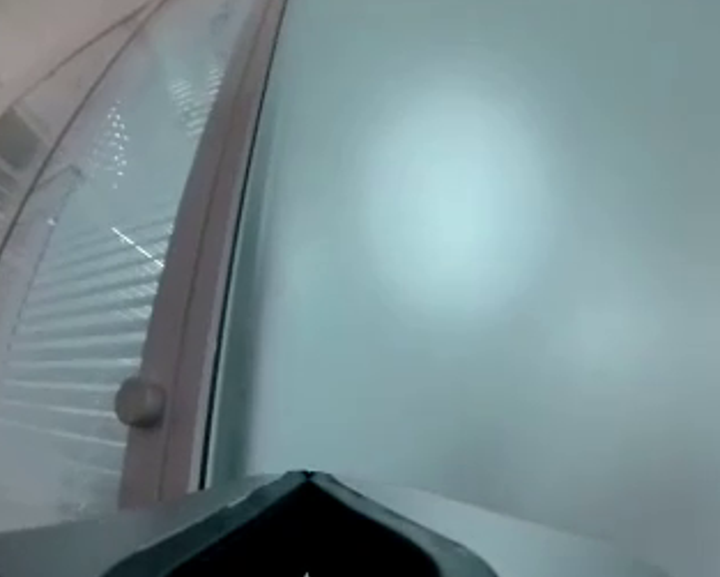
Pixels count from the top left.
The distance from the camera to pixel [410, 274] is 0.24 m.
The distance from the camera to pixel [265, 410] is 0.22 m.
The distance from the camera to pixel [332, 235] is 0.27 m.
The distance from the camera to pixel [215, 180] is 0.27 m.
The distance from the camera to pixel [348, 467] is 0.20 m.
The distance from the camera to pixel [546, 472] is 0.18 m.
